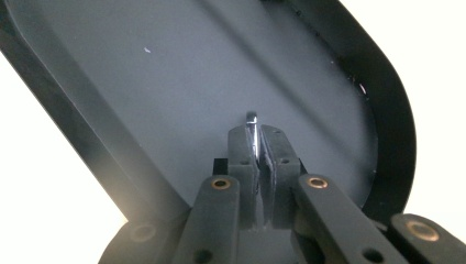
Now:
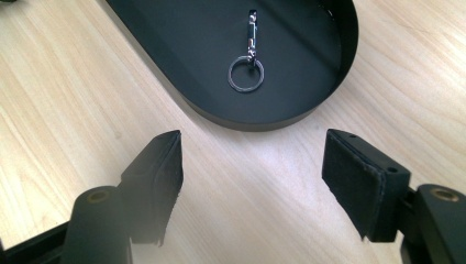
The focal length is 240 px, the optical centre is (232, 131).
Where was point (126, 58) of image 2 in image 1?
[72, 157]
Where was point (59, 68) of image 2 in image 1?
out of view
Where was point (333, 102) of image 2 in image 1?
hidden
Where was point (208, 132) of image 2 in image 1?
out of view
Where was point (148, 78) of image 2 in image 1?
[107, 189]
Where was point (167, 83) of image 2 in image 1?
[135, 195]
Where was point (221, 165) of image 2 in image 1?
out of view
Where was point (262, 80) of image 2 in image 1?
hidden
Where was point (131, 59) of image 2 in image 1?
[79, 158]
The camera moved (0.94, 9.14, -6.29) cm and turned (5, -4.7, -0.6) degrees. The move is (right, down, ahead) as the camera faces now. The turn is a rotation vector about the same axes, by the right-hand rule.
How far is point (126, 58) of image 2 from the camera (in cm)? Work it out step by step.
Same point in image 1: (72, 157)
Lens distortion: small
Corrected for the turn = (72, 157) rotated by (-5, 4.7, 0.6) degrees = (97, 175)
Shift in y = 175 - 58 = 117 px
Pixels from centre = 175 - 131 = 44 px
Depth = (focal length * move down - pixels from centre * move ahead) / shift = (240 * 9.14 - 44 * (-6.29)) / 117 = (2193.6 - (-276.76)) / 117 = 2470.36 / 117 = 21.1 cm
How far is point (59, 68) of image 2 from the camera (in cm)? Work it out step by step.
Same point in image 1: out of view, so can't triangulate
Depth ≈ 21.1 cm
